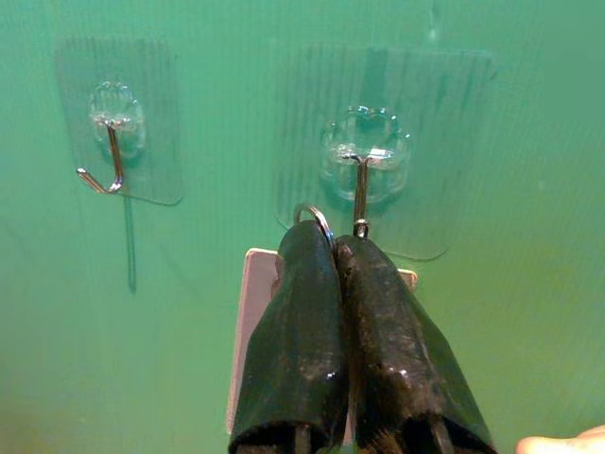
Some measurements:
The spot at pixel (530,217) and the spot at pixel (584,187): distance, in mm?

Just about 14 millimetres.

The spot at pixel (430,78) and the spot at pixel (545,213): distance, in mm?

Just about 48 millimetres.

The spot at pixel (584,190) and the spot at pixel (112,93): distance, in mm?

Just about 148 millimetres.

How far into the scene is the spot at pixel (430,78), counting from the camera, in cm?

Close to 10.3 centimetres.

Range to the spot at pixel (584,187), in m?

Maybe 0.099 metres.

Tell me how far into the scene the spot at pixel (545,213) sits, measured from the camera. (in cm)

10.4 centimetres, roughly.

